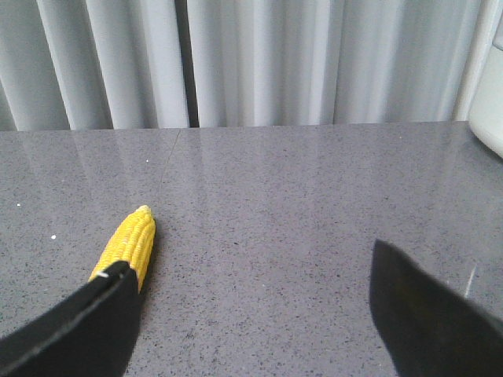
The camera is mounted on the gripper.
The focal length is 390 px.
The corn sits 12 inches from the gripper's fingertips.
